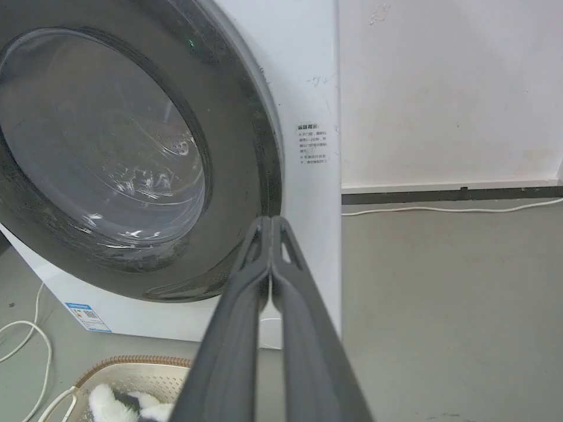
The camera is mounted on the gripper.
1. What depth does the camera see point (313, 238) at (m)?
The camera is 0.39 m from point (313, 238).
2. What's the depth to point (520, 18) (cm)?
64 cm.
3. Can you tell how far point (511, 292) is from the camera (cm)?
I'd estimate 66 cm.
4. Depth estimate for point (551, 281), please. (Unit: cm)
It's roughly 67 cm from the lens.
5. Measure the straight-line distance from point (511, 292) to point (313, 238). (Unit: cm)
The distance is about 57 cm.
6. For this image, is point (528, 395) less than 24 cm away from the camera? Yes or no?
no
